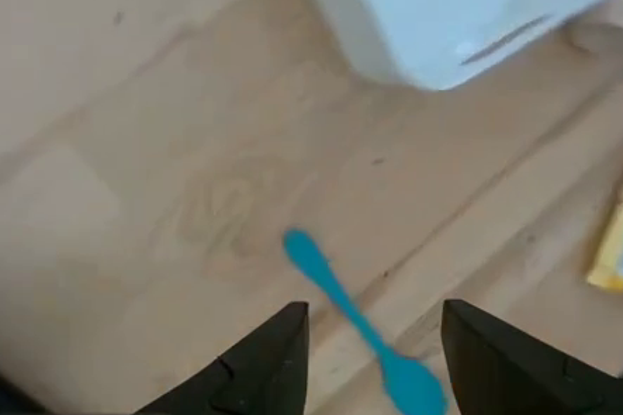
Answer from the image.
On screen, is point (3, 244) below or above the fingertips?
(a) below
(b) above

(b) above

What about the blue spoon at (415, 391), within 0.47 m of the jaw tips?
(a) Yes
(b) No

(a) Yes

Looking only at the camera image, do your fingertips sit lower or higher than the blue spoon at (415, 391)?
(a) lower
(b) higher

(b) higher

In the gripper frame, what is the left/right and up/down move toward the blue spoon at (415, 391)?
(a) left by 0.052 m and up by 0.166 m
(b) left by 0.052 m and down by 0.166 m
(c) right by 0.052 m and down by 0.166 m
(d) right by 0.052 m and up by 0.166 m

(c) right by 0.052 m and down by 0.166 m

